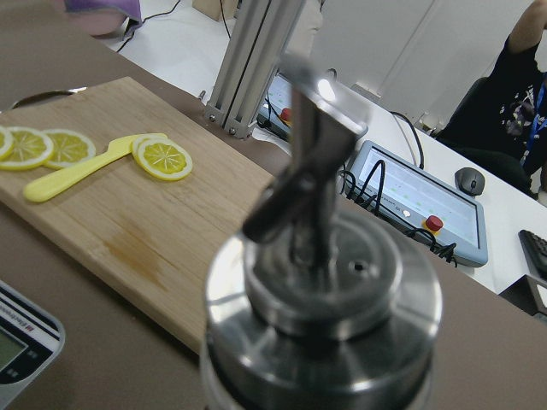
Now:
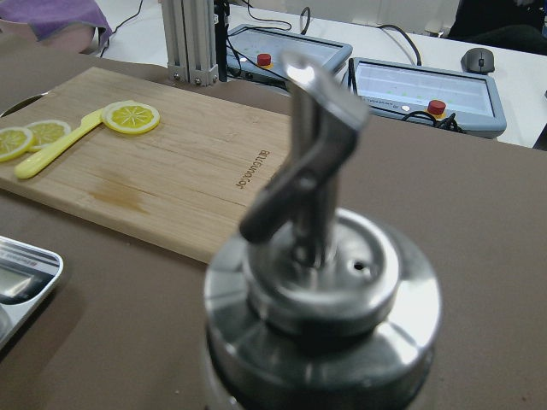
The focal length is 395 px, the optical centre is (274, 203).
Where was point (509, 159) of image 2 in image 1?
[500, 314]
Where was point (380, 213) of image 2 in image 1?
hidden
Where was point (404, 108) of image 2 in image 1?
[405, 212]
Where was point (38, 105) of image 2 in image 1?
[61, 106]
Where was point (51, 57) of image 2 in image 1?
[83, 45]
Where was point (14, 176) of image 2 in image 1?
[23, 195]
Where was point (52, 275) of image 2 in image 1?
[50, 351]
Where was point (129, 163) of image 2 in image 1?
[152, 216]
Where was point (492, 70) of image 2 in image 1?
[479, 194]
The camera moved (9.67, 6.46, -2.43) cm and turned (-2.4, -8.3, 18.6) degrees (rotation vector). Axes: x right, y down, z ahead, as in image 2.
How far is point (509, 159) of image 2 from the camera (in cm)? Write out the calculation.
In image 1: (500, 314)
Lens distortion: small
With the camera's turn undone = (500, 314) rotated by (2.4, 8.3, -18.6) degrees = (605, 212)
Disparity in x = 605 - 509 = 96 px
Pixels from centre = 605 - 274 = 331 px
Depth = (focal length * move right - pixels from centre * move ahead) / disparity = (395 * 9.67 - 331 * (-2.43)) / 96 = (3819.65 - (-804.33)) / 96 = 4623.98 / 96 = 48.2 cm
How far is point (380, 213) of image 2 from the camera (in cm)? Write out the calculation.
In image 1: hidden, so can't triangulate
Depth ~ 39.6 cm
